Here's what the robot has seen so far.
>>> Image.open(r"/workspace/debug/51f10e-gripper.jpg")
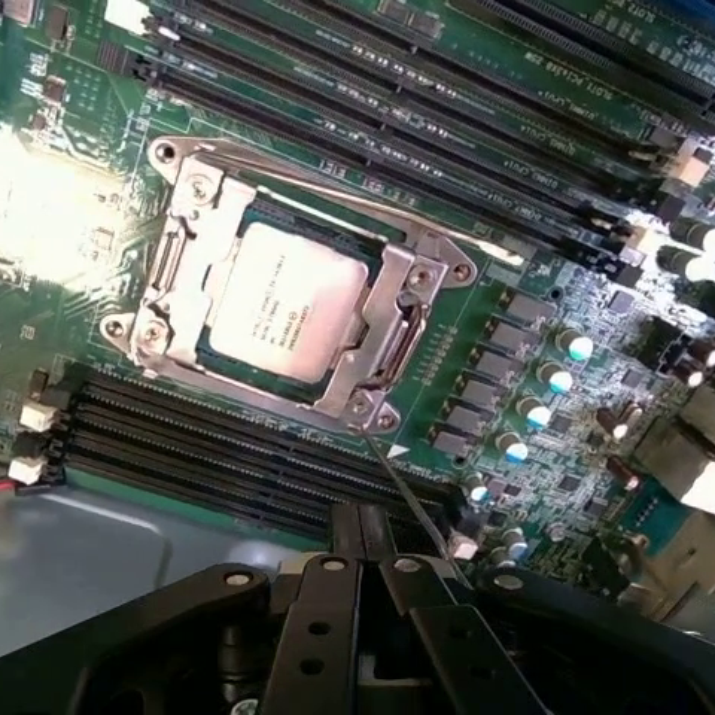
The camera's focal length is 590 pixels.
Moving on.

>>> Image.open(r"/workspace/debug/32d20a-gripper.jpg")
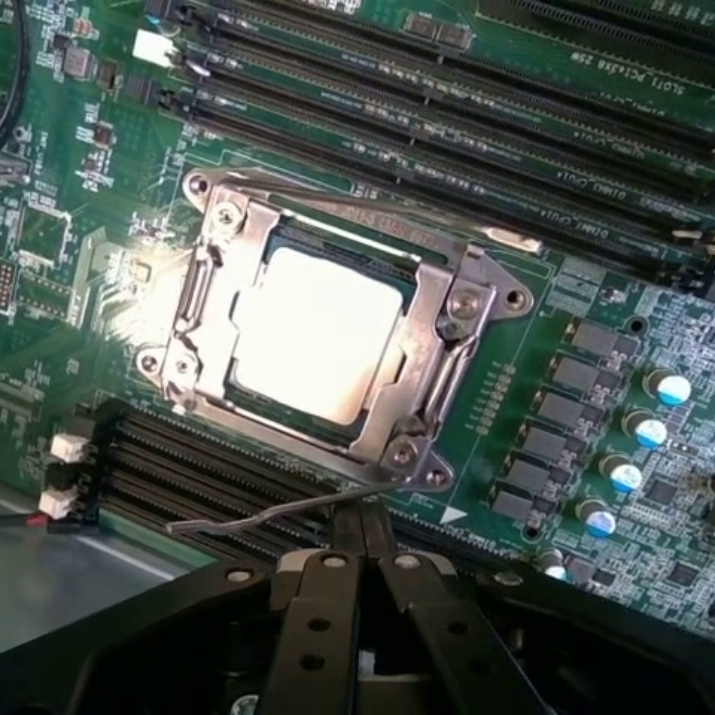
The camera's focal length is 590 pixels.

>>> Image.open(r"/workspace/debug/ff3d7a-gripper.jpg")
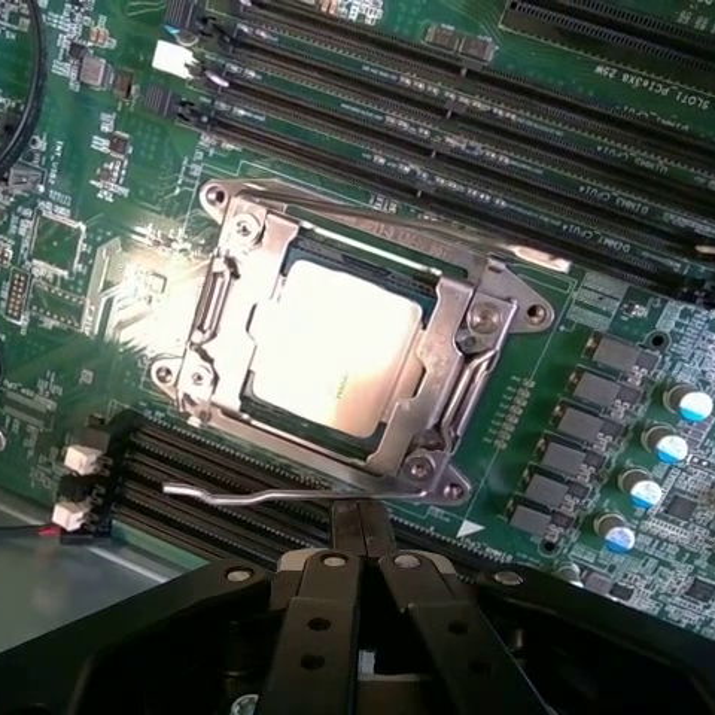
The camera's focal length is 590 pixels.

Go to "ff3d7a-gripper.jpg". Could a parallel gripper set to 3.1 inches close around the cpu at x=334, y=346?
yes

